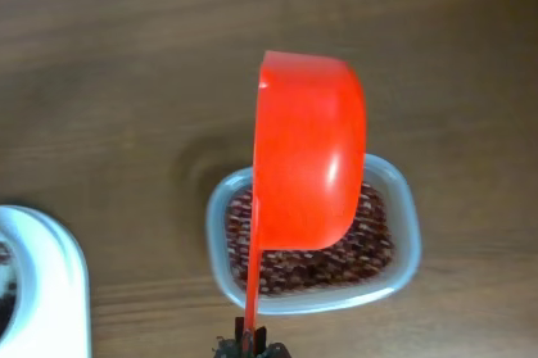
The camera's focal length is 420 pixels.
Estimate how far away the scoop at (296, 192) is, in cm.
10.4
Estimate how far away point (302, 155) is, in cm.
9.7
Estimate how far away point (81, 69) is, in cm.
43.6
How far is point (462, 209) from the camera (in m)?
0.400
